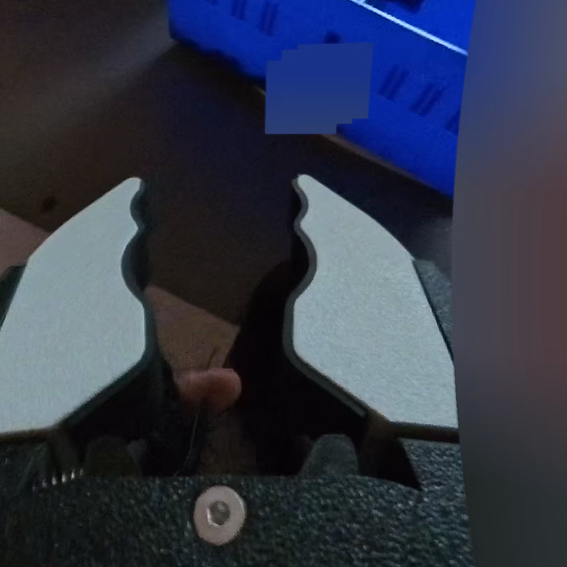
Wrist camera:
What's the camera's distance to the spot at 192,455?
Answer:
That's 22.3 cm.
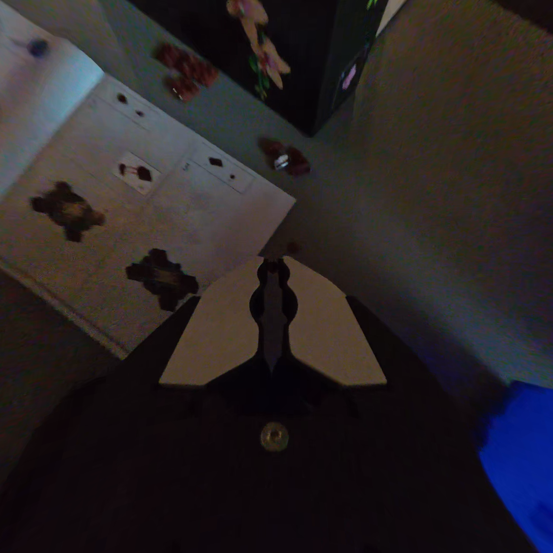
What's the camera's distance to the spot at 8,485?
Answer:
That's 15.6 cm.
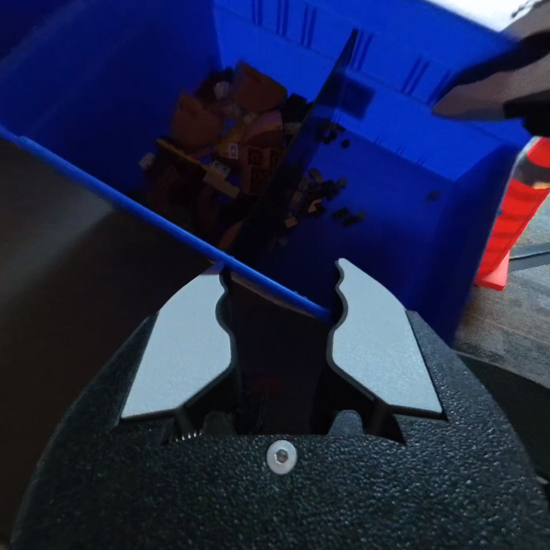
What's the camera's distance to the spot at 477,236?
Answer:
That's 17.2 cm.
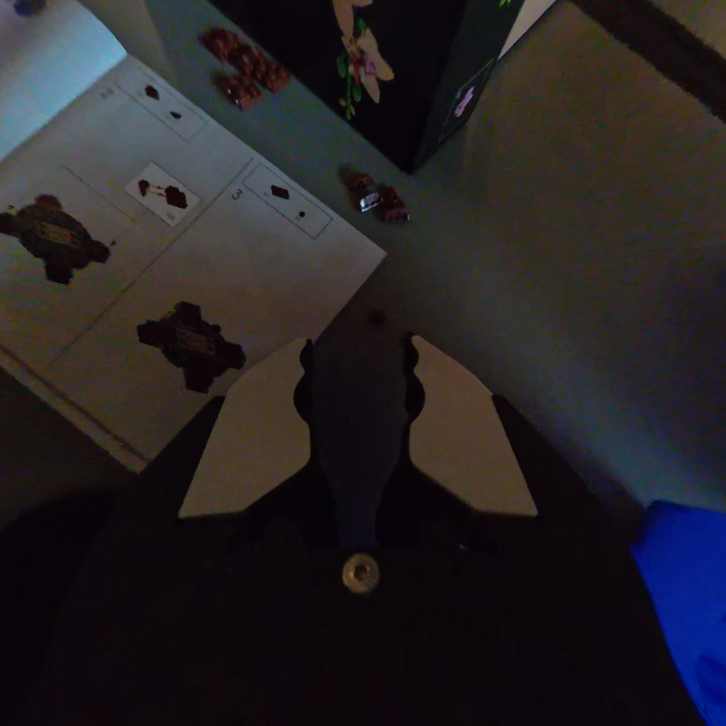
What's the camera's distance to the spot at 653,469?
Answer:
That's 17.5 cm.
